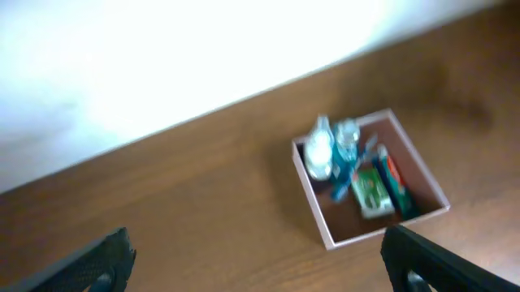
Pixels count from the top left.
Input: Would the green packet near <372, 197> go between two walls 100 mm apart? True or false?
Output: true
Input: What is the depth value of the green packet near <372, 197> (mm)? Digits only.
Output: 495
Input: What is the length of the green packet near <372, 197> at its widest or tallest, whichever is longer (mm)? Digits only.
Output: 90
